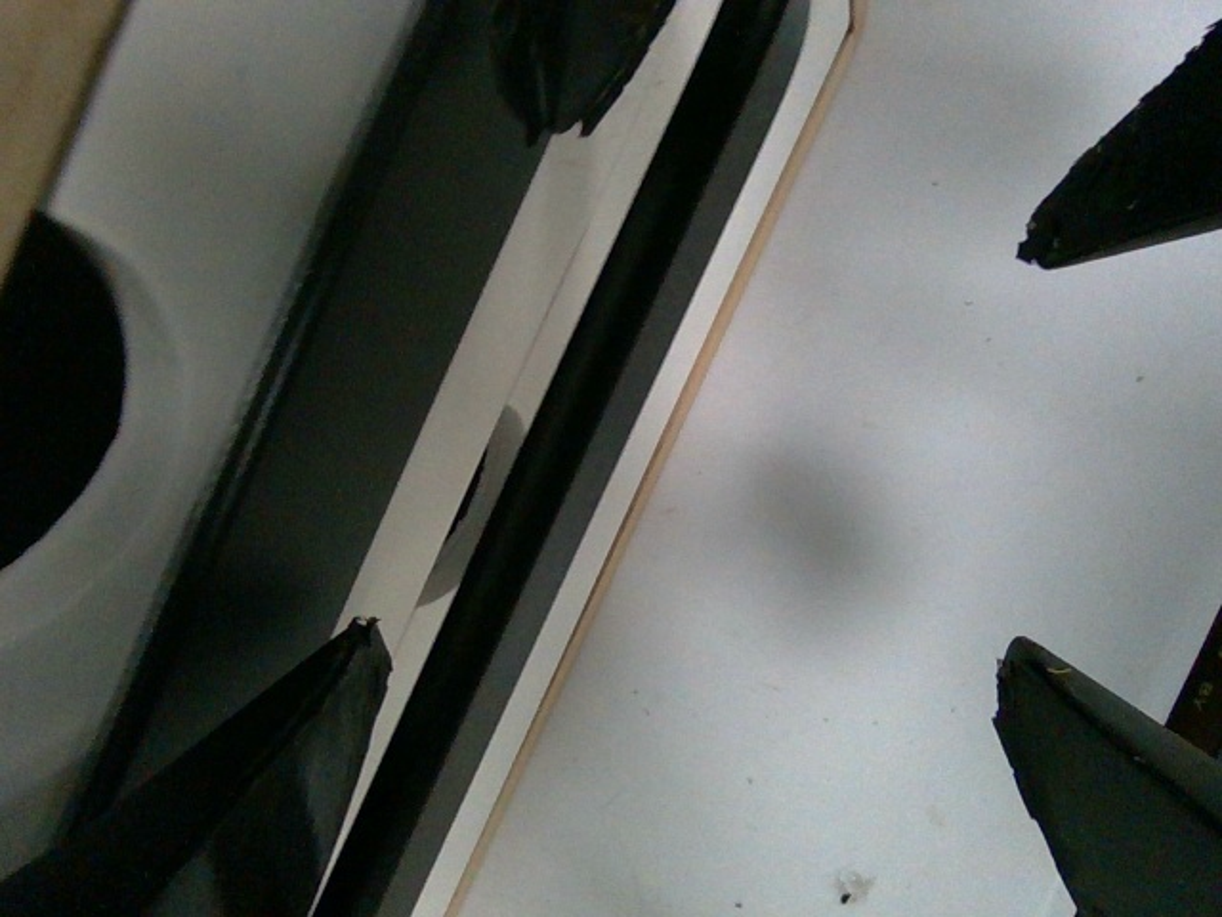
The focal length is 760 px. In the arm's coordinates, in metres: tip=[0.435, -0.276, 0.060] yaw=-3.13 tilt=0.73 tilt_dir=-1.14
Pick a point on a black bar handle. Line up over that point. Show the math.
Black bar handle: at (564, 480)
Going straight down, the gripper lands at: (788, 601)
Gap right in the image ≈ -0.005 m
Gap up in the image ≈ 0.017 m
Image right, in the arm's axes = (cos(yaw), sin(yaw)) = (cos(-3.13), sin(-3.13)) = (-1.000, -0.012)
Image up, in the arm's axes = (-sin(yaw), cos(yaw)) = (0.012, -1.000)
Move = gap right × image right + gap up × image up = -0.005 × (-1.000, -0.012) + 0.017 × (0.012, -1.000) = (0.005, -0.017) m
Goal = tip + move = (0.435, -0.276) + (0.005, -0.017) = (0.440, -0.293) m
Distance to move = √(0.005² + (-0.017)²) = 0.018 m
Lined up before the move (within 0.02 m)? 0.018 < 0.02, so yes
